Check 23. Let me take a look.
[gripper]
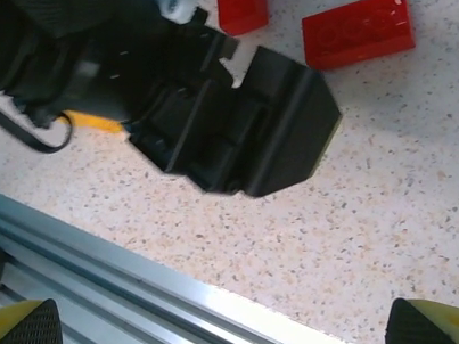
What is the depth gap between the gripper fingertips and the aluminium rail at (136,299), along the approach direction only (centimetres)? Something like 20.5 cm.
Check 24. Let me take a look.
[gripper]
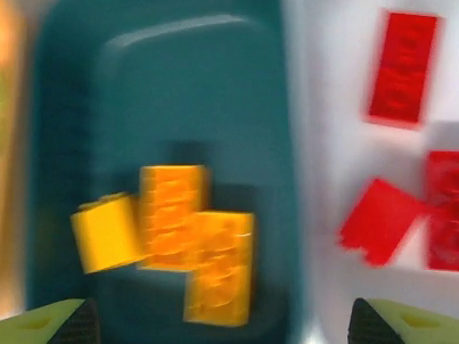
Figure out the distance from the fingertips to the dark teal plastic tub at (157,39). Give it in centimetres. That's about 26.3 cm.
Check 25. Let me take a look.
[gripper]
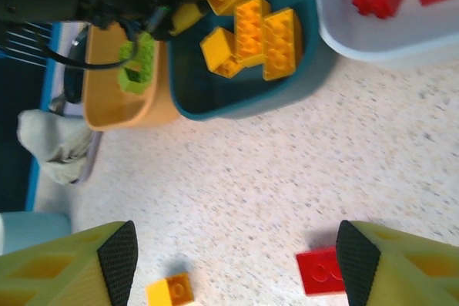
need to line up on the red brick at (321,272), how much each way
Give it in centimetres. Shift it 6.7 cm right and 13.3 cm down.
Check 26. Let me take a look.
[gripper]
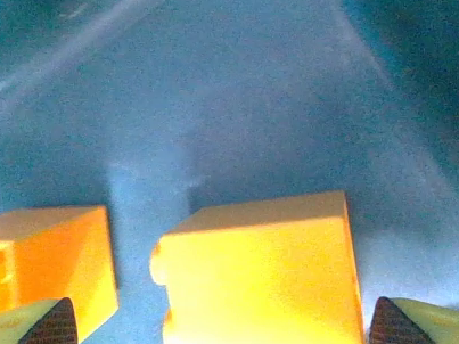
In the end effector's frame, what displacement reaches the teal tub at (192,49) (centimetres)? Head 0.8 cm left, 4.4 cm up and 5.4 cm forward.
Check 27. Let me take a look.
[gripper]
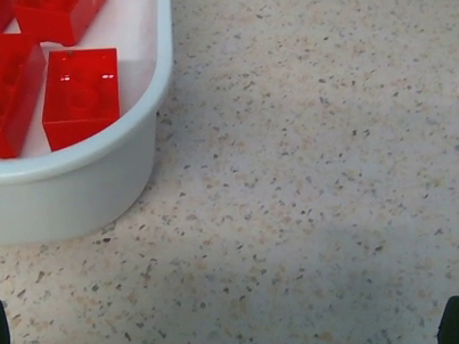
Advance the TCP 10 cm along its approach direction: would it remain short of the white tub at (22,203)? No
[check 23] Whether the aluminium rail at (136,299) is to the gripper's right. No
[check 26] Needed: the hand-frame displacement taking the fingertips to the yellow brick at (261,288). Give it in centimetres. 0.7 cm right, 1.0 cm up and 0.1 cm back from the fingertips.
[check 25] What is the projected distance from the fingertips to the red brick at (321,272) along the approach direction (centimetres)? 8.9 cm along the approach axis.
